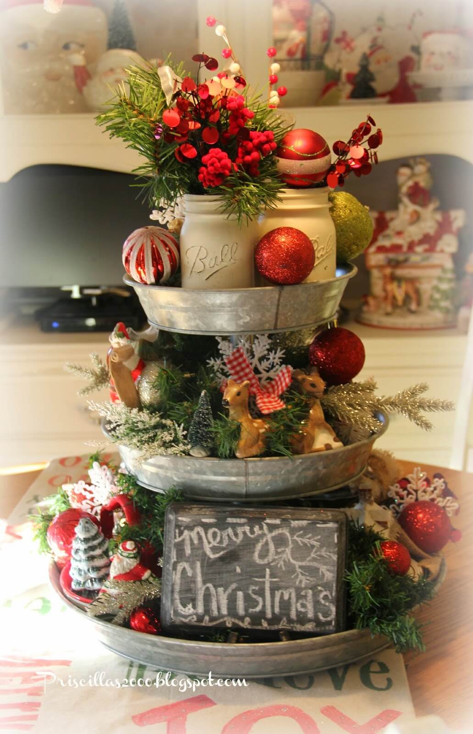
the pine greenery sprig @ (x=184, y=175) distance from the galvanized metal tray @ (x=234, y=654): 49.9 cm
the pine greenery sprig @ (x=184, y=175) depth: 112.9 cm
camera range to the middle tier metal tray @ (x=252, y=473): 115.9 cm
